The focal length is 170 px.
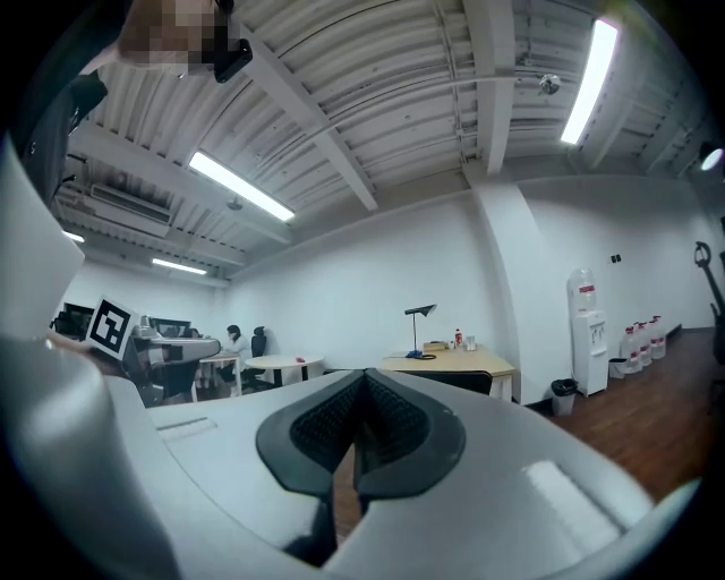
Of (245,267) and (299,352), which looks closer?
(299,352)

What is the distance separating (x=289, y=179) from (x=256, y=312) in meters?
2.87

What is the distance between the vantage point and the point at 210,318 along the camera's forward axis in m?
4.05

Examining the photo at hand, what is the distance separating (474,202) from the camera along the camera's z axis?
1926mm

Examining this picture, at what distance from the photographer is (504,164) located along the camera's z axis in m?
1.60

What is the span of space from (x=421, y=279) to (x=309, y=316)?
1.87m

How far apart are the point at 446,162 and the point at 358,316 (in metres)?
2.50

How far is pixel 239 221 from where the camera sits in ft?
7.57

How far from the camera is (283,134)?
1398 millimetres

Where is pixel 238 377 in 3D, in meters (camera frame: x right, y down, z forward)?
(-2.053, 1.499, 2.185)

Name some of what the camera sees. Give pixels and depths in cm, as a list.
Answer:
- table (453, 363): 114.7 cm

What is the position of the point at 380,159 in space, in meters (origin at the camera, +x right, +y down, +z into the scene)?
(0.184, -1.615, 1.899)

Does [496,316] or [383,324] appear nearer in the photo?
[496,316]

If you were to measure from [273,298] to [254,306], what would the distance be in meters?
0.77

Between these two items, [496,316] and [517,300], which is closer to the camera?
[517,300]

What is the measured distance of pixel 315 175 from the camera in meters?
2.05

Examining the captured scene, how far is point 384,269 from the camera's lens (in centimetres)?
231.8

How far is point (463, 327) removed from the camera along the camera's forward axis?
5.848 feet
